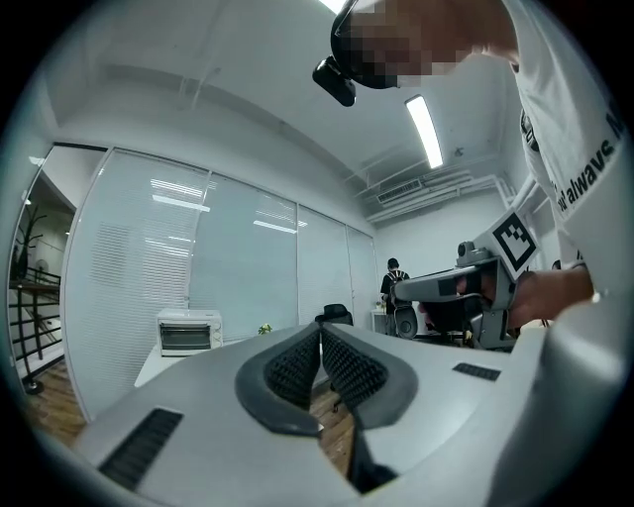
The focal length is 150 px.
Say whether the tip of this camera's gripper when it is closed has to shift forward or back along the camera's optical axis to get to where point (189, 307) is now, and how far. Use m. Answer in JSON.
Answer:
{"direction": "forward", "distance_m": 0.788}

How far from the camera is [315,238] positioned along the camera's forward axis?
202.0cm

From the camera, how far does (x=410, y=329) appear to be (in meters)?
1.717

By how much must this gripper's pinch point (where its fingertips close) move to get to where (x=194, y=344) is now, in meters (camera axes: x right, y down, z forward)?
(-0.775, 0.518, 0.571)

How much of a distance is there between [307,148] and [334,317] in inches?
107.89

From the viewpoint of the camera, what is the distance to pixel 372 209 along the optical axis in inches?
137.33

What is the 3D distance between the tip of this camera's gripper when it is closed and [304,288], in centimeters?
165.9

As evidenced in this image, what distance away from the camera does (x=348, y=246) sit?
101.05 inches

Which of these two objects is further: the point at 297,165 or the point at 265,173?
the point at 297,165

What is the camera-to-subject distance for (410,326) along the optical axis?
5.687 ft

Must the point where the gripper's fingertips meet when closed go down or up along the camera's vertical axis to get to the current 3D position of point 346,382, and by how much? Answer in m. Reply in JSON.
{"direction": "down", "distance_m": 0.029}

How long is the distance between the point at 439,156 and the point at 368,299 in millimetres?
2603

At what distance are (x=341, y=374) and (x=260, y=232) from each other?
1543 mm

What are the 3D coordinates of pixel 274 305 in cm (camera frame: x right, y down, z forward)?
(-43.4, 53.4, 141.9)

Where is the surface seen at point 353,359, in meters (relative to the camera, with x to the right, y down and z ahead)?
(0.020, 0.062, 0.073)

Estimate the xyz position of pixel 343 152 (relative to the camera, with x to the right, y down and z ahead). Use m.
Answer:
(0.422, -1.692, 2.209)

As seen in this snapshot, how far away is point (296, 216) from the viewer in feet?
6.109

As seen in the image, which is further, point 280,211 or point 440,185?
point 440,185

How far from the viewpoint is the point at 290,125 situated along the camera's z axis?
67.12 inches

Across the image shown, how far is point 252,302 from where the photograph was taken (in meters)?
1.267

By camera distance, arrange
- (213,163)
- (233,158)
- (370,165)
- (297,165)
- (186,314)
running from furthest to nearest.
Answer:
(370,165) > (297,165) > (233,158) > (213,163) > (186,314)

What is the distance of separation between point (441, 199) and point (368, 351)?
354.0 cm

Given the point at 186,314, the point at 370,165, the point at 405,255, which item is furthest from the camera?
the point at 405,255

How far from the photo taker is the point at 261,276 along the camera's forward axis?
138.0 cm

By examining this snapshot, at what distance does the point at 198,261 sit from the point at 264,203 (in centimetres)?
91.6

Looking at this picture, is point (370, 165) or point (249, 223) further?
point (370, 165)

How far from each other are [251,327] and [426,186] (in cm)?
354.7
